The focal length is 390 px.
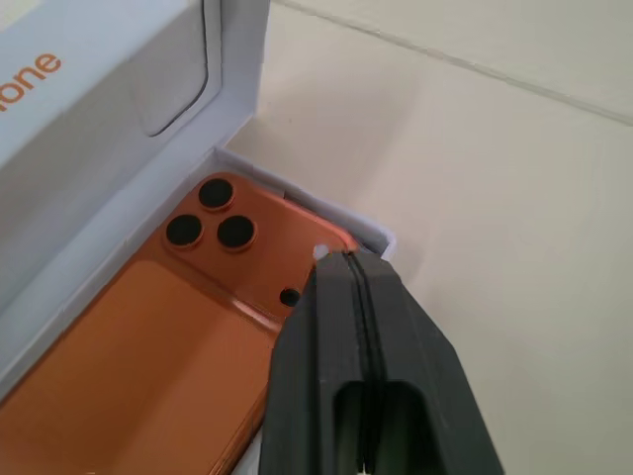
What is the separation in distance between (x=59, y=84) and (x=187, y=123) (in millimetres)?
65

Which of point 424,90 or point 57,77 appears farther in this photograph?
point 424,90

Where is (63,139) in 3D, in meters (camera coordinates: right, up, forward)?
(-0.067, 0.026, 0.104)

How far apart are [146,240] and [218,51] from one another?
0.258 ft

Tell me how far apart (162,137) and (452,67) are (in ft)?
0.502

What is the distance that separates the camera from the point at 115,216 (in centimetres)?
14.1

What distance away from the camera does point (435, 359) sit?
2.39 inches

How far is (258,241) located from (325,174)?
5.6cm

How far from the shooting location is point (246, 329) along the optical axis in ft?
0.408

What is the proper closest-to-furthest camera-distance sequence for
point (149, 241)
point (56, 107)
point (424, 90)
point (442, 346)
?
1. point (442, 346)
2. point (56, 107)
3. point (149, 241)
4. point (424, 90)

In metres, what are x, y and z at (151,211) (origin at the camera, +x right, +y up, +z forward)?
(-0.060, 0.010, 0.145)

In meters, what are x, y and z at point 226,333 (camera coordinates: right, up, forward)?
(-0.027, -0.031, 0.124)

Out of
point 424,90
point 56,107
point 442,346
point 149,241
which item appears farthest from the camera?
point 424,90

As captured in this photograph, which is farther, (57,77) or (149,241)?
(149,241)

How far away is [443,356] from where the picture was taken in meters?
0.062

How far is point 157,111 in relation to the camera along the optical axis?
0.138 meters

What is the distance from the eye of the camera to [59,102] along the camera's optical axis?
9.8 cm

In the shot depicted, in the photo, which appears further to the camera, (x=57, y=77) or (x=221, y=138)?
(x=221, y=138)

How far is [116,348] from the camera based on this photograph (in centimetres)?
11.7

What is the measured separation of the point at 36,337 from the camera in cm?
12.1

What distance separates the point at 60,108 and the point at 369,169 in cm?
12.2

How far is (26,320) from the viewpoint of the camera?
12.4cm
